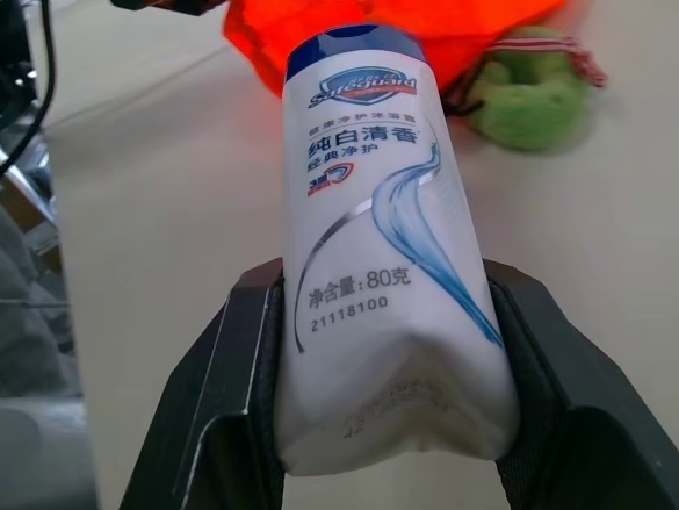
Q: How far does the spot at (583, 88) lie from the point of view of this shot? Round it.
A: 20 cm
Q: Find the depth of the spot at (132, 99). Round it.
A: 30 cm
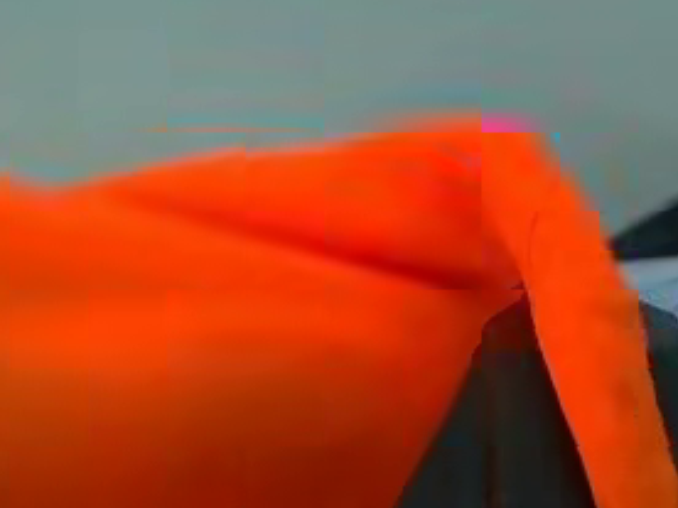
Q: How far does the spot at (431, 258) lie from the point of view of this shot? Round it.
A: 11 cm
Q: Find the depth of the spot at (438, 460). Round it.
A: 7 cm
